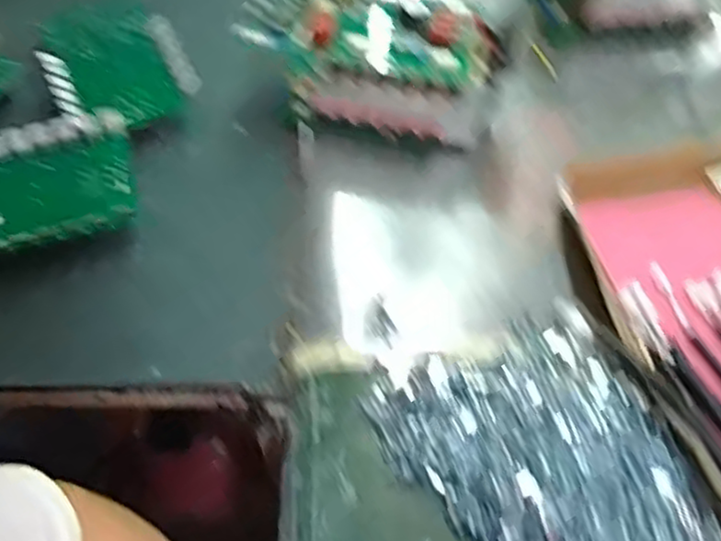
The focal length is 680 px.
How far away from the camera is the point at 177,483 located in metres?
0.93

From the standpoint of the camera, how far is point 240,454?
0.95 m

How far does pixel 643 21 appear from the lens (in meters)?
0.80

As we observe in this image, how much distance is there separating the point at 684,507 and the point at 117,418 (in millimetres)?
733

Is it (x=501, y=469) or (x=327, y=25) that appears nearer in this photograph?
(x=501, y=469)

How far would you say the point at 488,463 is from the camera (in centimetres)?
50.4

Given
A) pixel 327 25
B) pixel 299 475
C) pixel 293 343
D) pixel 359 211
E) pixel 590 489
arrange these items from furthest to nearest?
pixel 359 211
pixel 327 25
pixel 293 343
pixel 299 475
pixel 590 489

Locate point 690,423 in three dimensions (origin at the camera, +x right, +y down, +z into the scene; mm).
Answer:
(230, 106, 492)

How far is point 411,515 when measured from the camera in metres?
0.51

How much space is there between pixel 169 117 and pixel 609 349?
50.7cm

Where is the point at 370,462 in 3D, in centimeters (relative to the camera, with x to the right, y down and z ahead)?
(0.7, 14.6, 52.9)

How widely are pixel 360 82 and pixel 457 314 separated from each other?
25.3cm

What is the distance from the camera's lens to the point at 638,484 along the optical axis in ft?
1.58

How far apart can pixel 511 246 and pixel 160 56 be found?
450 mm

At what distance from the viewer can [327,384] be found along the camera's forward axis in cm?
56.0

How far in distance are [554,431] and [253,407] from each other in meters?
0.24

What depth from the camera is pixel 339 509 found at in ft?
1.71

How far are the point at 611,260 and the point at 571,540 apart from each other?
9.43 inches

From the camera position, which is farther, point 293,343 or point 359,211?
point 359,211

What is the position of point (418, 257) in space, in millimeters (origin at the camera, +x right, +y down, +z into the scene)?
(61, -15, 729)

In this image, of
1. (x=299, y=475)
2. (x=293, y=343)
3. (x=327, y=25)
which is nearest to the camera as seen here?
(x=299, y=475)

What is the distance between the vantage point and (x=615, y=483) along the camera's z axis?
1.587ft

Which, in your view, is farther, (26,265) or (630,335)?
(26,265)
